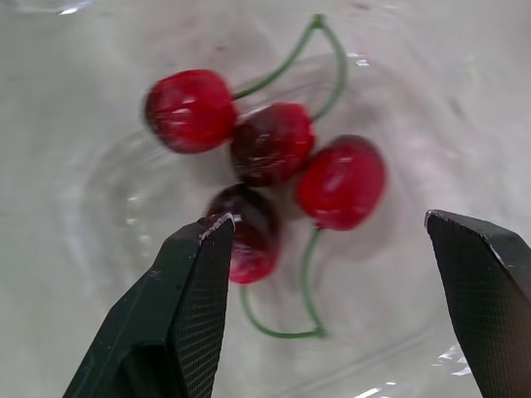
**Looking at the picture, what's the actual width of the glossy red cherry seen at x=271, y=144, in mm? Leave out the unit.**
28

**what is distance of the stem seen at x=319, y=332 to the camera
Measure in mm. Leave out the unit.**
141

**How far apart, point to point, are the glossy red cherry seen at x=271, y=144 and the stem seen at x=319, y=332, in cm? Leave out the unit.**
7.1

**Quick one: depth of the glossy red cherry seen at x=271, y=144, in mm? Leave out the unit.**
119

